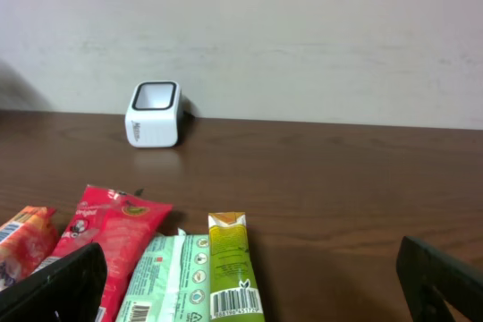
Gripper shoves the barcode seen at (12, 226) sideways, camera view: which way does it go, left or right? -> Left
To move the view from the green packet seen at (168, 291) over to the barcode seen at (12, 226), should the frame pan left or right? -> Left
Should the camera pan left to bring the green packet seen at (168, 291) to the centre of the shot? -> Yes
